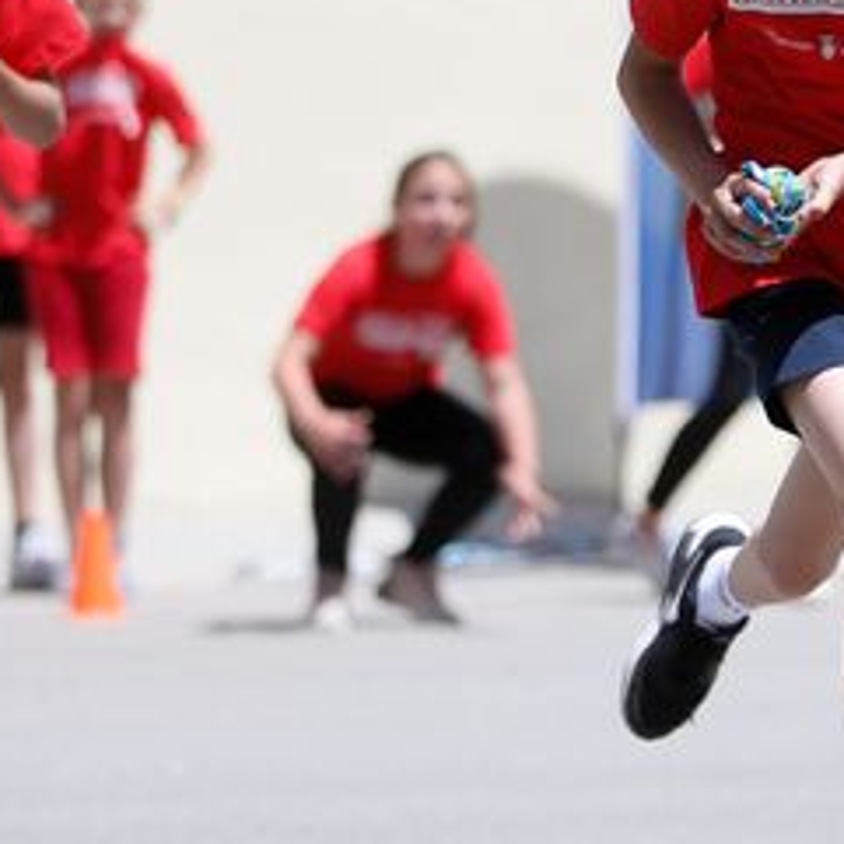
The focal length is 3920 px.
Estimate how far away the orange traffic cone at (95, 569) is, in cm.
1168.8
